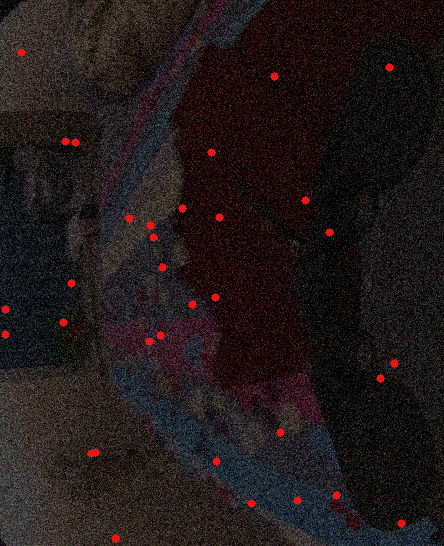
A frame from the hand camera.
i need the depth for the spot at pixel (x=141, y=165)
0.65 m

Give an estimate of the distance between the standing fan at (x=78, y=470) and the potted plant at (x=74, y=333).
1.02 m

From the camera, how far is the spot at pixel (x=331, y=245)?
0.09 m

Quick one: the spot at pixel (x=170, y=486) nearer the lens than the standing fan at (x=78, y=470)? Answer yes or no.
No

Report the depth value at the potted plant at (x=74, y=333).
1.66 m

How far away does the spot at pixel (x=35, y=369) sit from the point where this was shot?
1.62 m

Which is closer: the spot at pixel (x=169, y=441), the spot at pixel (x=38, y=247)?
The spot at pixel (x=169, y=441)

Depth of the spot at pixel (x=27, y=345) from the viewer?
1.74 m

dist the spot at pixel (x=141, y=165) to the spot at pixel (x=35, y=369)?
2.03 m

